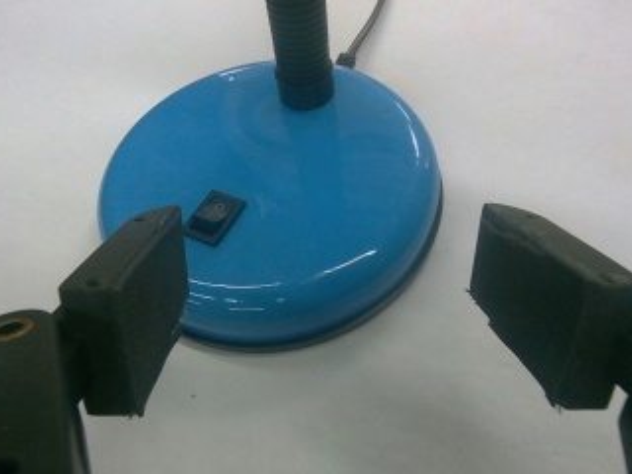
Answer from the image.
### Estimate depth: the point at (305, 164). Report lengths in inches. Number only.
6.5

### What distance is the point at (135, 101) from the camera at in inches? Number only.
9.3

### Give me the depth of the point at (447, 318). Report lengths in inches. Number only.
6.0

